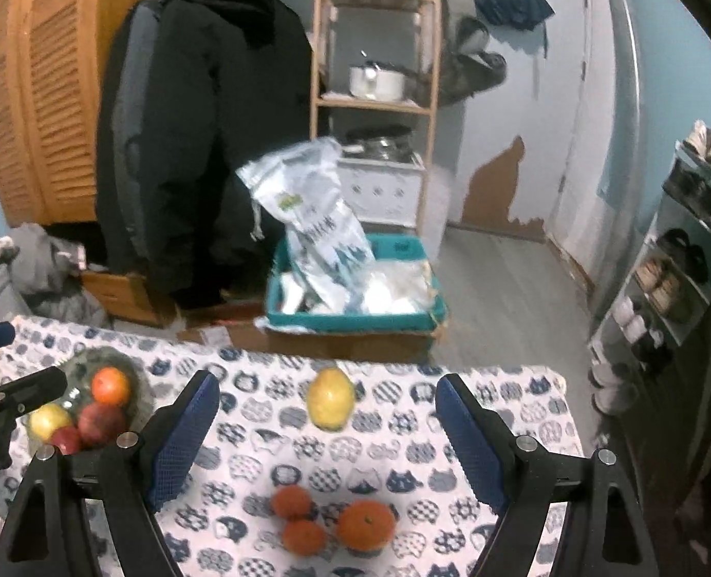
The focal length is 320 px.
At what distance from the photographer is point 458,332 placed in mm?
1087

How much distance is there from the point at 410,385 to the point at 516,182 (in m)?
1.530

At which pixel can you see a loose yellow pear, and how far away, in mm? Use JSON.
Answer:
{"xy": [331, 397], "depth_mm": 376}

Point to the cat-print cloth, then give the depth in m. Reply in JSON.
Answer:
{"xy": [390, 464], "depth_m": 0.368}

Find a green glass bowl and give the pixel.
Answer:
(134, 372)

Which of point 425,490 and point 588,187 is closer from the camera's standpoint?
point 425,490

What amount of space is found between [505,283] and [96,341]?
1.486 metres

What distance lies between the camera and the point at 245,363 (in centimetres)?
44.7

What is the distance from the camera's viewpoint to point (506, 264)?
4.829ft

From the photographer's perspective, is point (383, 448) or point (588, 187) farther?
point (588, 187)

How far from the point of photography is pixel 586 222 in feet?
4.487

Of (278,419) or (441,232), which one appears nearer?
(278,419)

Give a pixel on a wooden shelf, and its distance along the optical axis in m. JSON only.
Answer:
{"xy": [375, 106], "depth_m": 0.677}

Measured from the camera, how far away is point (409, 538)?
0.288 metres

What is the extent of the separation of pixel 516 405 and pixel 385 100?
0.719 m

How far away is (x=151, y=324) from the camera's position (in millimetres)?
947

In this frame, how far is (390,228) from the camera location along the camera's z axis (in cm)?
83.8

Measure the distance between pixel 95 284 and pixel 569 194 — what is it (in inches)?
89.76

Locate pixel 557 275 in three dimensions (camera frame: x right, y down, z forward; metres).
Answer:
(1.077, -0.070, 1.442)

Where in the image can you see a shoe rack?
[688,249]

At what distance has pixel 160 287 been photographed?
0.640 meters

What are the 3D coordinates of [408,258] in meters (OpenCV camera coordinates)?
(0.137, -0.076, 0.814)
